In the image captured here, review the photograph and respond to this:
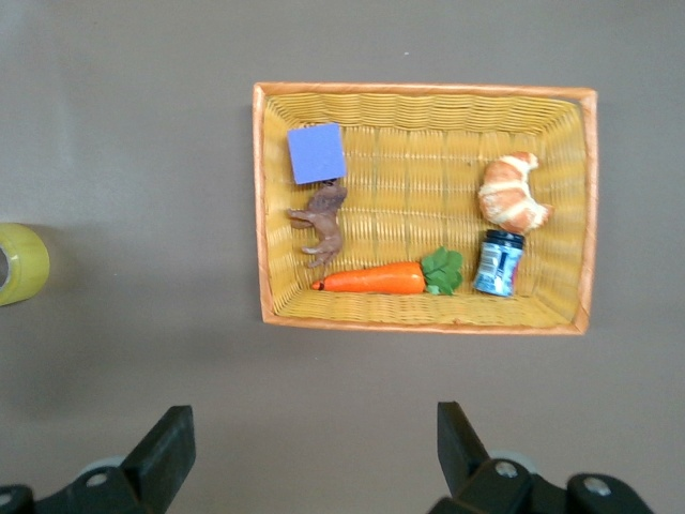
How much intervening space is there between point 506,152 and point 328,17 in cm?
28.6

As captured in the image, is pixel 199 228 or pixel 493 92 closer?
pixel 493 92

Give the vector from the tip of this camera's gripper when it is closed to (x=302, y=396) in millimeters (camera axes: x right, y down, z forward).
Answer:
(-47, 127, 395)

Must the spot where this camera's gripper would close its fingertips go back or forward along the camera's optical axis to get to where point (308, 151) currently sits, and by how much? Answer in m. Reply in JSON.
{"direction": "forward", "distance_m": 0.303}

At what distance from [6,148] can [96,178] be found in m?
0.127

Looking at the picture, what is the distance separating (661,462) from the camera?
55.4 cm

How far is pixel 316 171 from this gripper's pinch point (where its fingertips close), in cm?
34.7

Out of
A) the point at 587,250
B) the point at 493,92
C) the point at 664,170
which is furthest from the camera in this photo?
the point at 664,170

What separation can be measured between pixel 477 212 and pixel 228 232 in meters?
0.327

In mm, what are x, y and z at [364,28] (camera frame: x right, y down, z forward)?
(25, -294, 525)

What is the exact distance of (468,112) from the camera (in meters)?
0.488

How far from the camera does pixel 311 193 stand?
1.760 feet

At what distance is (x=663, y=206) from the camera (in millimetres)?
531

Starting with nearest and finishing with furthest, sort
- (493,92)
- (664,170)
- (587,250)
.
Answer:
(493,92)
(587,250)
(664,170)

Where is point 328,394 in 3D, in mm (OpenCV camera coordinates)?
(-23, 183, 558)

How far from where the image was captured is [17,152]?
54.8 centimetres

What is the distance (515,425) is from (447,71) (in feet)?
1.562

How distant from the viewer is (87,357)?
564mm

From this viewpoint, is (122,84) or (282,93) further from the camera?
(122,84)

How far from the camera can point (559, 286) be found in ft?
1.705

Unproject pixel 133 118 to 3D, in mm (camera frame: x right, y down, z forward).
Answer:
(-279, -185, 541)

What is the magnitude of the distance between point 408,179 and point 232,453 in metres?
0.440

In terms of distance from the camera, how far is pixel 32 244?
0.538 meters

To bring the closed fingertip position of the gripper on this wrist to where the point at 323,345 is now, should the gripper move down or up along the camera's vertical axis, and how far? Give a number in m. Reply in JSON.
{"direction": "down", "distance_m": 0.056}

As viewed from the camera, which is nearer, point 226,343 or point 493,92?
point 493,92

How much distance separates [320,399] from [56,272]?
0.398 metres

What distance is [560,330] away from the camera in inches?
19.58
